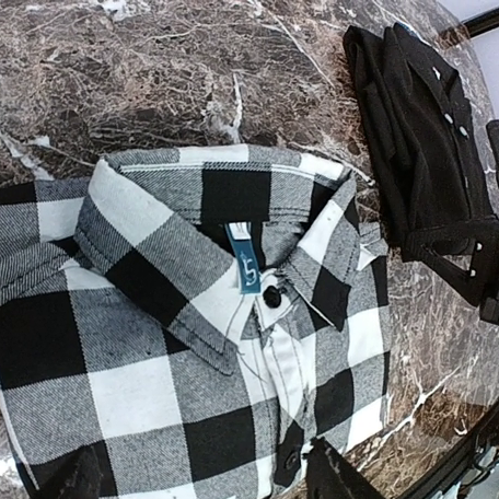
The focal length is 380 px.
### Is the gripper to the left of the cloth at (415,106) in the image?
yes

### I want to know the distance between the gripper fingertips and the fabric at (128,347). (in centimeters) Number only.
8

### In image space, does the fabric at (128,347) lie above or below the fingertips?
above

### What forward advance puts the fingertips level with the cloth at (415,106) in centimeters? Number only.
26

